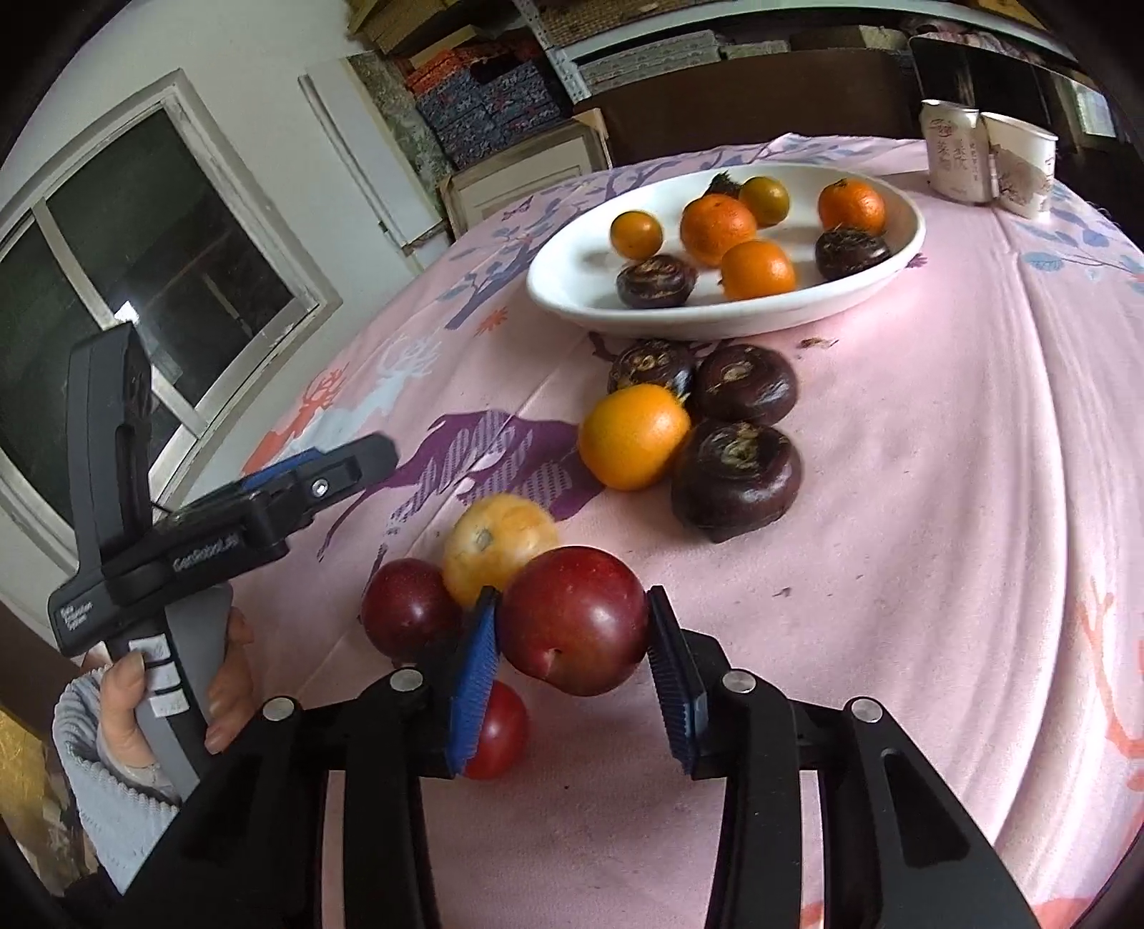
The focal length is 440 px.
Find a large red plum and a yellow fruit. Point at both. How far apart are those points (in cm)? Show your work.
Large red plum: at (572, 629), depth ≈ 9.7 cm
Yellow fruit: at (500, 542), depth ≈ 14.0 cm
Gap across the image ≈ 2.8 cm
Depth gap = 14.0 - 9.7 = 4.3 cm
Distance = √(gap across the image² + depth gap²) = √(2.8² + 4.3²) = 5.1 cm
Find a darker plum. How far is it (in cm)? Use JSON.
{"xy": [407, 608], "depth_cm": 14.2}
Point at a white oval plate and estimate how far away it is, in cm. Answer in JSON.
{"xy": [572, 285], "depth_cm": 26.8}
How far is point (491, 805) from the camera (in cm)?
10.7
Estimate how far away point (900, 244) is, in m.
0.15
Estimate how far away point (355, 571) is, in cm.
20.9
